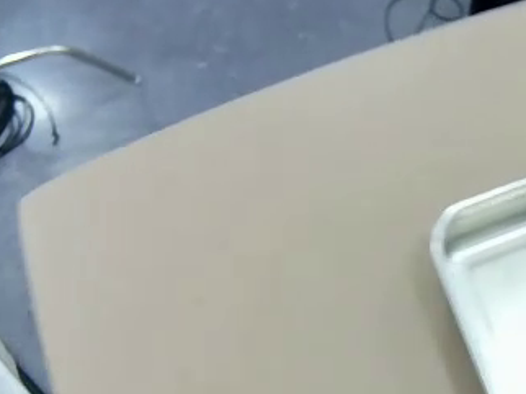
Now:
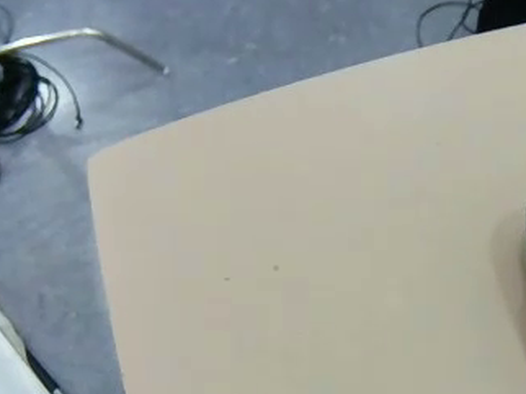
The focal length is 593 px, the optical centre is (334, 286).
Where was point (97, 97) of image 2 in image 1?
[71, 112]
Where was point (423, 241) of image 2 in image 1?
[340, 268]
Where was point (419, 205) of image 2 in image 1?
[335, 230]
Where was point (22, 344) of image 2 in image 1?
[13, 361]
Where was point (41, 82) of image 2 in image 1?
[17, 100]
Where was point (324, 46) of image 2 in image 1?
[293, 44]
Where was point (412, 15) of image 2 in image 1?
[379, 6]
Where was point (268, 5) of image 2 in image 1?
[236, 6]
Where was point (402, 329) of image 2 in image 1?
[321, 361]
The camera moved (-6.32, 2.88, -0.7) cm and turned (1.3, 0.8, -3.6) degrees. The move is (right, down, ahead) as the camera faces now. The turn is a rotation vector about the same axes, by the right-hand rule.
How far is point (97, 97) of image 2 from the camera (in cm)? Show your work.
Same point in image 1: (71, 112)
Lens distortion: too large to triangulate
Depth ≈ 155.2 cm
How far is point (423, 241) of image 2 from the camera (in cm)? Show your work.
Same point in image 1: (340, 268)
Lens distortion: small
Without the rotation = (340, 268) rotated by (-1.3, -0.8, 3.6) degrees = (332, 282)
Parallax in x = 332 - 423 = -91 px
Pixels from centre = 332 - 334 = -2 px
Depth = (focal length · move right - pixels from centre · move ahead) / parallax = (593 · (-6.32) - (-2) · (-0.7)) / (-91) = (-3747.76 - 1.4) / (-91) = -3749.16 / (-91) = 41.2 cm
